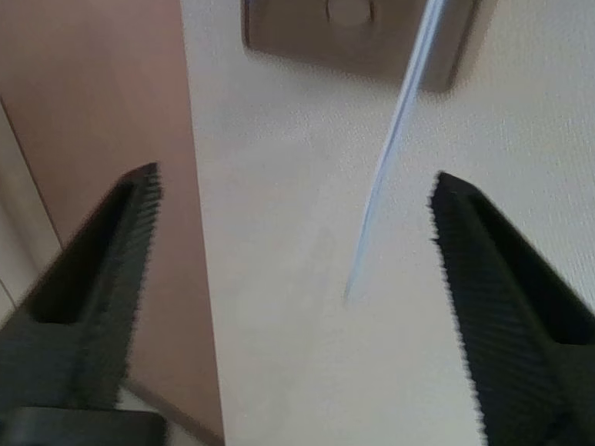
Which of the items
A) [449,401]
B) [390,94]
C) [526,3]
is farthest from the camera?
[449,401]

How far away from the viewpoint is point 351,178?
0.215 metres

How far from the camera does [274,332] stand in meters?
0.335

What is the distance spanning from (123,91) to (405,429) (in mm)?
339

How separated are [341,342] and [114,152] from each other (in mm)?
297

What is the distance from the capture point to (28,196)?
574 mm

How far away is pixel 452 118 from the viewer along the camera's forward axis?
0.178 metres

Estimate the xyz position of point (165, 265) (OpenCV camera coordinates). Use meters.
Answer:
(-0.160, 0.051, 0.574)

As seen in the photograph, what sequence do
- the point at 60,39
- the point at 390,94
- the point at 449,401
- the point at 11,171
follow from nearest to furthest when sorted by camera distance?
the point at 390,94, the point at 449,401, the point at 60,39, the point at 11,171

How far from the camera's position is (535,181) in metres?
0.179

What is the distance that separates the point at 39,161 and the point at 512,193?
52.6 centimetres

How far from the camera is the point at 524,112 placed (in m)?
0.165

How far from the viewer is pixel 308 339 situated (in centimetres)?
32.0

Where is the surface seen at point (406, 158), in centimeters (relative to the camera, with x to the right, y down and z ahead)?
(4.2, -2.6, 19.7)

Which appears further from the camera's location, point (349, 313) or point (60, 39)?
point (60, 39)

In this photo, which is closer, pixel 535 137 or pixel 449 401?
pixel 535 137

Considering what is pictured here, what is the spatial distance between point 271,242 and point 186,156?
187 millimetres

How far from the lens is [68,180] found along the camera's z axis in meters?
0.539

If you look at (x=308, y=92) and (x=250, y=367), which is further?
(x=250, y=367)

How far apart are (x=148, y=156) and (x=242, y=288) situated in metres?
0.193

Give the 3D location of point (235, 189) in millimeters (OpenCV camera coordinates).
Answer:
(-34, -18, 259)

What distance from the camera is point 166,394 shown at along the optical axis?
892 millimetres

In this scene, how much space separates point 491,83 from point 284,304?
7.29 inches
